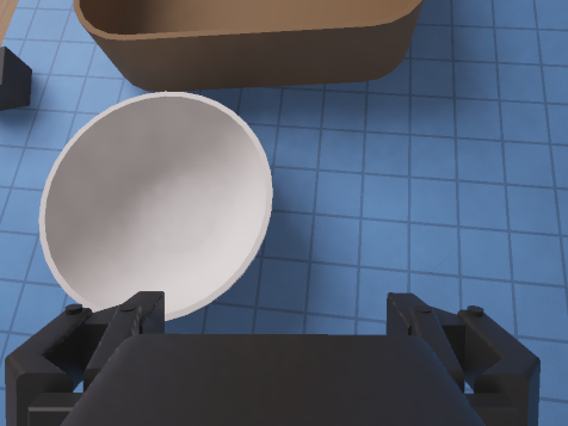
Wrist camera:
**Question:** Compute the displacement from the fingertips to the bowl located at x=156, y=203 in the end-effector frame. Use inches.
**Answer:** left by 2.9 inches, up by 0.6 inches and forward by 4.9 inches

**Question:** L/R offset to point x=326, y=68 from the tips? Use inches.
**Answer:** right by 1.2 inches

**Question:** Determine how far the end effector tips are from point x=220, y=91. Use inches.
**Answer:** about 7.2 inches

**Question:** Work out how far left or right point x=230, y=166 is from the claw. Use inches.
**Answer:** left by 1.1 inches

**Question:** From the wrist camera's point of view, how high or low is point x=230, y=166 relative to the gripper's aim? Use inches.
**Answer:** up by 1.5 inches

